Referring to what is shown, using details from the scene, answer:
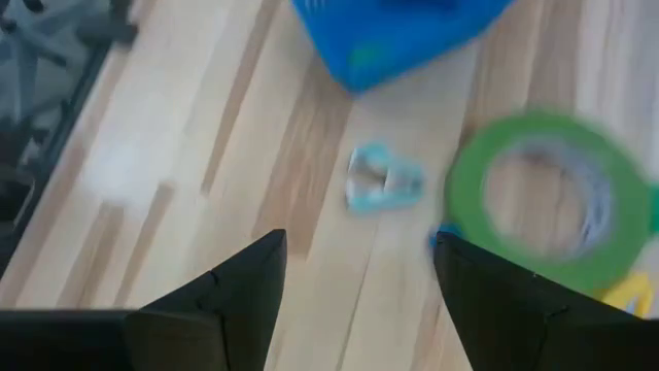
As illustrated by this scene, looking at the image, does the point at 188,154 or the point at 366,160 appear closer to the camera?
the point at 366,160

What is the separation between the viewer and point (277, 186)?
0.259m

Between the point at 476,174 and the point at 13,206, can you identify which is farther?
the point at 13,206

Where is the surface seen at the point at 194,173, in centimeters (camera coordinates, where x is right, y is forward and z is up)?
(-11.1, 26.8, 1.2)

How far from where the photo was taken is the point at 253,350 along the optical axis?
0.252 ft

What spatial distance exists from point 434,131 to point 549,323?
21.4 centimetres

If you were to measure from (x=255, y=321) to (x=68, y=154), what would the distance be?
11.77 inches

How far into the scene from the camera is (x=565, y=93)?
254 mm

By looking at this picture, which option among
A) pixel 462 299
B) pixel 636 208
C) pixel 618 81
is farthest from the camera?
pixel 618 81

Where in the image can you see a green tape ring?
(552, 196)

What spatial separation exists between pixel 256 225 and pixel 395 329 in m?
0.124

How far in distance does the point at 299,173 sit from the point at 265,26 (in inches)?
5.54

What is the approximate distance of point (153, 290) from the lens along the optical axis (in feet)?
0.817

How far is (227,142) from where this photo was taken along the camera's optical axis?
27.2cm

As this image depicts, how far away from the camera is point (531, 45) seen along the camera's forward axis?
266mm

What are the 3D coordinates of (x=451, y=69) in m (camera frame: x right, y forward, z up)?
(0.096, 0.268, 0.095)

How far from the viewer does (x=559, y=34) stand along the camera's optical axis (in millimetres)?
266

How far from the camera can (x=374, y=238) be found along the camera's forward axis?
24.3 centimetres
